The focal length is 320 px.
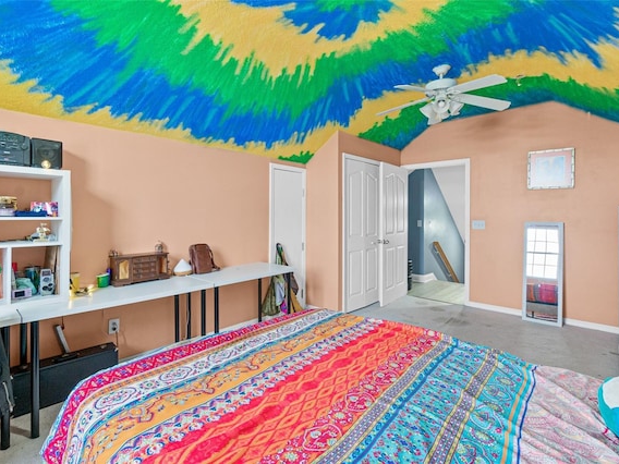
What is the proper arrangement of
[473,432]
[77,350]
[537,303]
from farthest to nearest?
[537,303] > [77,350] > [473,432]

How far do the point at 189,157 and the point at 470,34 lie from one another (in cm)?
269

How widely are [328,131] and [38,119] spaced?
2822 mm

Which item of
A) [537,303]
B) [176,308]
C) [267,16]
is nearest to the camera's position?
[267,16]

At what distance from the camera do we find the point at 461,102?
115 inches

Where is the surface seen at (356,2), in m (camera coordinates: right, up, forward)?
(0.32, 1.57, 2.19)

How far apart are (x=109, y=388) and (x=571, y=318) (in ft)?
15.6

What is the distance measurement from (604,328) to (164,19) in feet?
17.0

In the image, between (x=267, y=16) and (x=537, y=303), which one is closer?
(x=267, y=16)

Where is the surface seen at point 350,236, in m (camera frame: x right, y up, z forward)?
(0.54, -0.06, 4.26)

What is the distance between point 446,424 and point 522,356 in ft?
8.18

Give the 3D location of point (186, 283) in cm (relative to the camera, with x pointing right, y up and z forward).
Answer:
(-106, -45, 277)

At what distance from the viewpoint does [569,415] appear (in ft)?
3.72

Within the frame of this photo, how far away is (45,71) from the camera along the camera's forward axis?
204 centimetres

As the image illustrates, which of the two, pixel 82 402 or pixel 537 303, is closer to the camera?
pixel 82 402

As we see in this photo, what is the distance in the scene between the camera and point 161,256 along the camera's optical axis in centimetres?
292

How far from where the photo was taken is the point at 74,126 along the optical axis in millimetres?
2521

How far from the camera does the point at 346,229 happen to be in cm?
419

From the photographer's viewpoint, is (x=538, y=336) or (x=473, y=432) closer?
(x=473, y=432)

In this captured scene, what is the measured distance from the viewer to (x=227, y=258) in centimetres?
365

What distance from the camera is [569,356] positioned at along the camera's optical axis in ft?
9.85

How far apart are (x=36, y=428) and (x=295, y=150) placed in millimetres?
3422

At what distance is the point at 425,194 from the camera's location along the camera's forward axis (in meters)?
6.62
